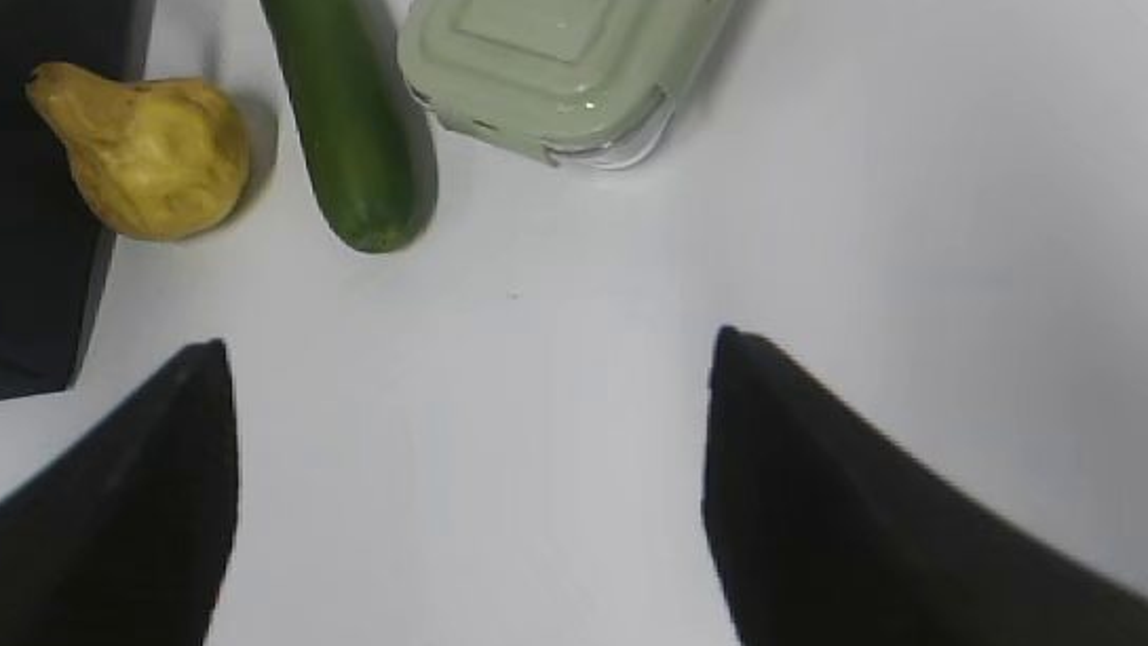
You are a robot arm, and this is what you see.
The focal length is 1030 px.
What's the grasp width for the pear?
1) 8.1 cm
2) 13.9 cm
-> 1)
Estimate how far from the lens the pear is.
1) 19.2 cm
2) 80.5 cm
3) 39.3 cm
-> 3)
